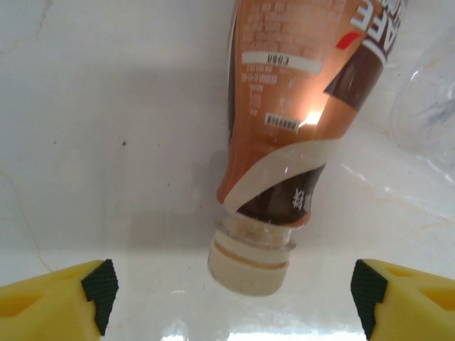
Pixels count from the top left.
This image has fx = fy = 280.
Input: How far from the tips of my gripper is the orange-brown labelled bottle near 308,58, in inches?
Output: 2.8 inches
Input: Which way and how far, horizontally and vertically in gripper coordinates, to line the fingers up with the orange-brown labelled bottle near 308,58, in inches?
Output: 0.9 inches to the right and 2.6 inches up
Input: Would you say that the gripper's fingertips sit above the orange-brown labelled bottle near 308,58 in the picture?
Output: no
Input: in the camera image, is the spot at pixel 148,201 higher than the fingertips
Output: yes
